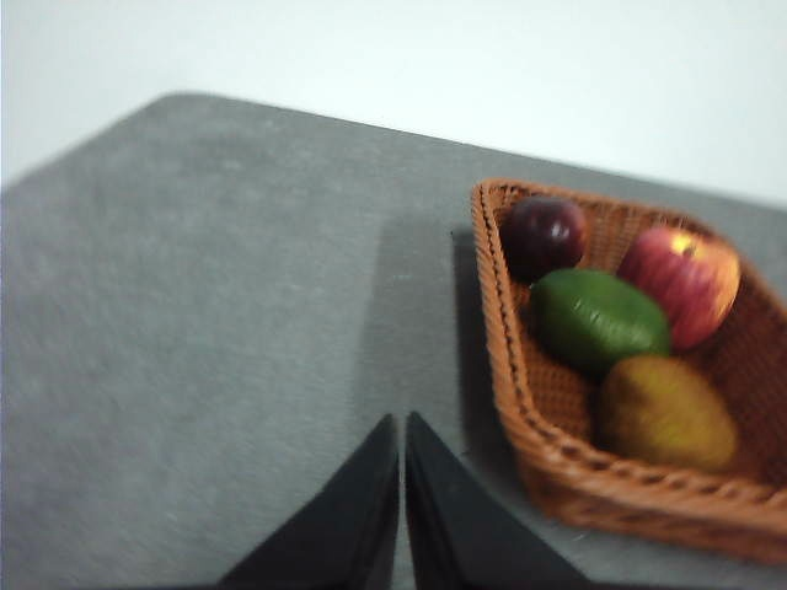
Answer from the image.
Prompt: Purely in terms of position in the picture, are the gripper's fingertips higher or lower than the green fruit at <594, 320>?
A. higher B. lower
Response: B

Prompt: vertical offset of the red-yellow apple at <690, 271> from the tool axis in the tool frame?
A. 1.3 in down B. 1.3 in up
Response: A

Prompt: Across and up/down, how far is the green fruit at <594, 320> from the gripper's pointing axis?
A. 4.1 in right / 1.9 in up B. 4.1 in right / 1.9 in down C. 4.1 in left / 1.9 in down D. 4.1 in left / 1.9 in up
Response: B

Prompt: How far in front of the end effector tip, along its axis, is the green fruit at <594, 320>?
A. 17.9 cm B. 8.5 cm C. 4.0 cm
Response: A

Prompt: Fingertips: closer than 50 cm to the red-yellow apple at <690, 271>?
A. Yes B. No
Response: A

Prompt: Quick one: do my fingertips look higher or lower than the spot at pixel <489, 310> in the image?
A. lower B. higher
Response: A

